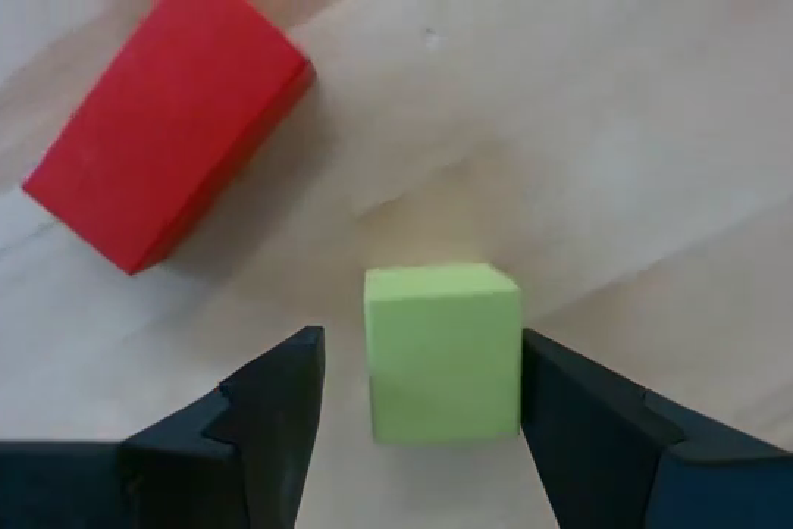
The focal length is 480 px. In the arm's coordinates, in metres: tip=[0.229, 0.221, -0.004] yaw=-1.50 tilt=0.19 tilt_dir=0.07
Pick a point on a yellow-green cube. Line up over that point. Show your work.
Yellow-green cube: pixel (441, 350)
Where the gripper would land: (426, 351)
Offset right in the image ≈ 0.002 m
Offset up in the image ≈ 0.008 m
Image right, in the arm's axes = (cos(yaw), sin(yaw)) = (cos(-1.50), sin(-1.50)) = (0.071, -0.997)
Image up, in the arm's axes = (-sin(yaw), cos(yaw)) = (0.997, 0.071)
Move = offset right × image right + offset up × image up = 0.002 × (0.071, -0.997) + 0.008 × (0.997, 0.071) = (0.008, -0.001) m
Target = tip + move = (0.229, 0.221) + (0.008, -0.001) = (0.237, 0.220) m
Distance to move = √(0.008² + (-0.001)²) = 0.008 m
Lined up already (within 0.02 m)? 0.008 < 0.02, so yes
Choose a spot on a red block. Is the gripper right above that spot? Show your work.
Red block: pixel (168, 132)
Where the gripper would land: (426, 351)
Offset right in the image ≈ -0.050 m
Offset up in the image ≈ 0.048 m
Image right, in the arm's axes = (cos(yaw), sin(yaw)) = (cos(-1.50), sin(-1.50)) = (0.071, -0.997)
Image up, in the arm's axes = (-sin(yaw), cos(yaw)) = (0.997, 0.071)
Move = offset right × image right + offset up × image up = -0.050 × (0.071, -0.997) + 0.048 × (0.997, 0.071) = (0.044, 0.053) m
Target = tip + move = (0.229, 0.221) + (0.044, 0.053) = (0.273, 0.274) m
Distance to move = √(0.044² + 0.053²) = 0.069 m
Lined up (within 0.02 m)? 0.069 ≥ 0.02, so no
